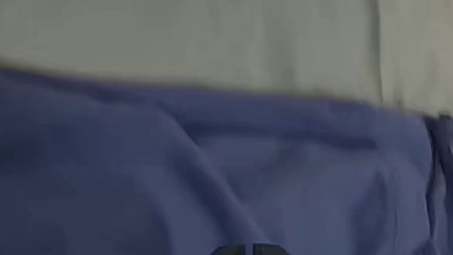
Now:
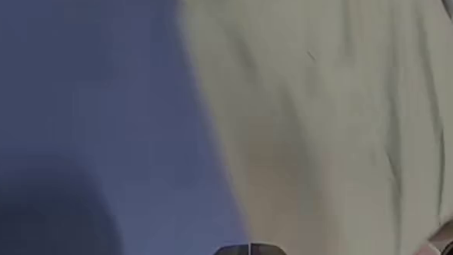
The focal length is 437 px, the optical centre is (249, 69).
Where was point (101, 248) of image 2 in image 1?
out of view
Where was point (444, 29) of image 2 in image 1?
out of view
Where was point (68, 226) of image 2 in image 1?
out of view
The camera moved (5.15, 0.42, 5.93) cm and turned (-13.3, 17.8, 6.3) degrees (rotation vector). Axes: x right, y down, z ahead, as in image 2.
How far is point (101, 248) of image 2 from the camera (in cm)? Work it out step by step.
Same point in image 1: out of view, so can't triangulate
Depth by eye ≈ 15.8 cm
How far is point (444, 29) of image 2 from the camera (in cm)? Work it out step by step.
Same point in image 1: out of view, so can't triangulate
Depth by eye ≈ 58.6 cm
